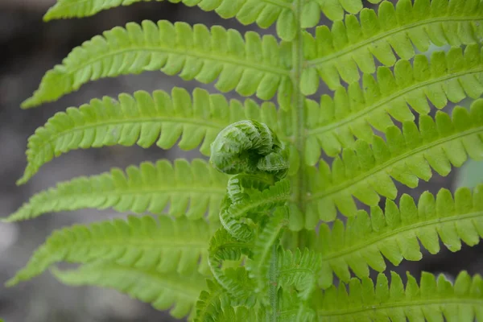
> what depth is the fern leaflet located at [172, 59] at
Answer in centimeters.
roughly 27.6 centimeters
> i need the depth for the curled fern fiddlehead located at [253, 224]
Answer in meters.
roughly 0.249 meters
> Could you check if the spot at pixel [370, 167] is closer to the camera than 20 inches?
yes
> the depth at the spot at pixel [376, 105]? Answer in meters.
roughly 0.259 meters
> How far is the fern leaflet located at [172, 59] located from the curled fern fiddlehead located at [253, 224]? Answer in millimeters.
roughly 69 millimeters
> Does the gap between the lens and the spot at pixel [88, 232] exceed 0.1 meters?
yes
